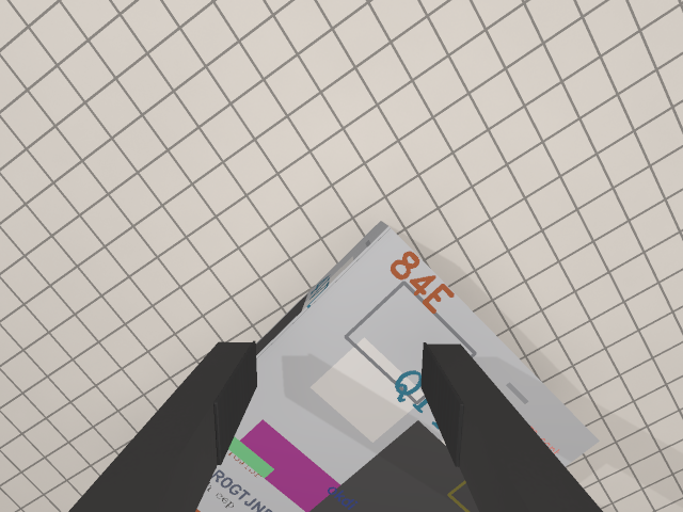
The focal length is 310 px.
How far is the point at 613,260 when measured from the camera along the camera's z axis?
0.16 m

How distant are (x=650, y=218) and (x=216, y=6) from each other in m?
0.22

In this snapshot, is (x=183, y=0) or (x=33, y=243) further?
(x=33, y=243)

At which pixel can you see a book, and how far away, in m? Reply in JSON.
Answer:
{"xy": [367, 398], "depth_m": 0.139}

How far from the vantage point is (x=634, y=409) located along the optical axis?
0.17 metres

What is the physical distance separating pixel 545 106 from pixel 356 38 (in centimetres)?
9.0

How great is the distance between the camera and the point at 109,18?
0.14 m

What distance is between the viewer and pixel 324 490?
0.15m

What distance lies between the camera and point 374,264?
0.417 feet

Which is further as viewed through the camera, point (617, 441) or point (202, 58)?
point (617, 441)

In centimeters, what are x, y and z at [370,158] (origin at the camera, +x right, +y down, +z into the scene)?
(1.4, -4.6, 14.7)

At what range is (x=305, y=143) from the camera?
0.480 feet

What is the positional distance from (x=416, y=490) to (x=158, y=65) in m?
0.23

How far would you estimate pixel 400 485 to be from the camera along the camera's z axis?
14.8 centimetres

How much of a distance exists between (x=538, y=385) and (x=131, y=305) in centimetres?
19.8

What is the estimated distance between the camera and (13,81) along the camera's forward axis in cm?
14.2

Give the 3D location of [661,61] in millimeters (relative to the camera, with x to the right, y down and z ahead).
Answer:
(141, -86, 138)
